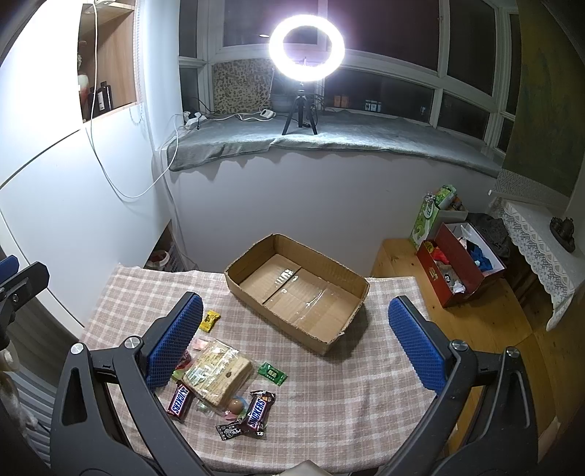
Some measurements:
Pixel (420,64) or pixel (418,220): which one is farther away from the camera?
pixel (420,64)
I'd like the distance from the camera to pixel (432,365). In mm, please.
63 millimeters
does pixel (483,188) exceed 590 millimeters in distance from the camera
yes
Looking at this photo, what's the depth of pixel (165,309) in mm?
422 millimeters
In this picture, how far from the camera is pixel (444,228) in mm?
768 millimeters
